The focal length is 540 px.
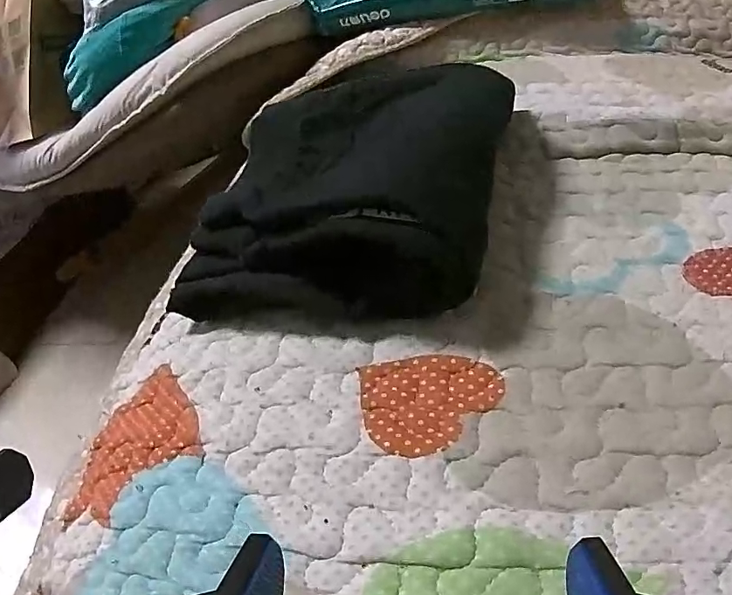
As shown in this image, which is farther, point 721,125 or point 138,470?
point 721,125

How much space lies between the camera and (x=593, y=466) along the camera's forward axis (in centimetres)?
17.1

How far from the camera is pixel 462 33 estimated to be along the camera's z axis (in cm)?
54.0

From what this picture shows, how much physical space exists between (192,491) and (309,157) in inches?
7.56

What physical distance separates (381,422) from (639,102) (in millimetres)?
332

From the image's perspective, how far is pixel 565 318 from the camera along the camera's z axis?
0.230 meters

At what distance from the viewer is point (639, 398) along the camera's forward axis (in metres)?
0.188

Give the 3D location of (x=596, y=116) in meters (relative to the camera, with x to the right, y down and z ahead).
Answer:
(0.149, -0.128, 0.326)

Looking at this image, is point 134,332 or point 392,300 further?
point 134,332

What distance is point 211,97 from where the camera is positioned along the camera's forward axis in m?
0.590

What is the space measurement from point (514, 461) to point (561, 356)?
5.6cm

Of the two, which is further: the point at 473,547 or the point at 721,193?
the point at 721,193

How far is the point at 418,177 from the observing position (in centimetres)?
22.8

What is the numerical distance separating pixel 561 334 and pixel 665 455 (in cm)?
7.4

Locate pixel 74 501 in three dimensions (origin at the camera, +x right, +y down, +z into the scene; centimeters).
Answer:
(-15.3, 9.5, 23.2)

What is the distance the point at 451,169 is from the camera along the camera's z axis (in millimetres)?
234

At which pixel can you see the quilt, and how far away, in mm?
(605,412), 188 mm

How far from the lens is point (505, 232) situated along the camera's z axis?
0.288m
